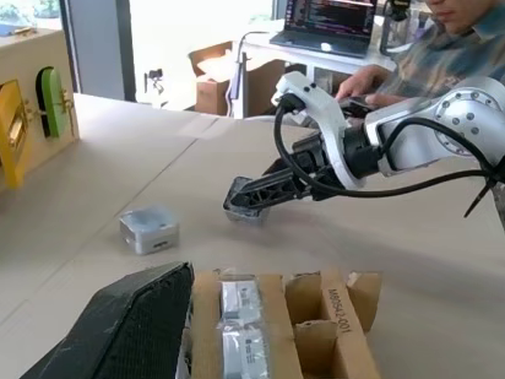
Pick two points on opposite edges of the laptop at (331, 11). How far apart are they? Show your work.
Actual size: about 26.8 cm
Opposite edges: (288, 4), (374, 18)
Size in pixels = sqrt((374 - 288)^2 + (18 - 4)^2) = 87 px
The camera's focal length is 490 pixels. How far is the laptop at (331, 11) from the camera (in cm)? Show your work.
Depth = focal length * actual size / size in pixels = 490 * 26.8 / 87 = 150.9 cm
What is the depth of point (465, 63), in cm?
92.2
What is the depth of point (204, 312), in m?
0.295
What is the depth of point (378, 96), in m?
0.892
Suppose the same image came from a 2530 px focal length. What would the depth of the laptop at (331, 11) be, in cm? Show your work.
Depth = focal length * actual size / size in pixels = 2530 * 26.8 / 87 = 779.4 cm
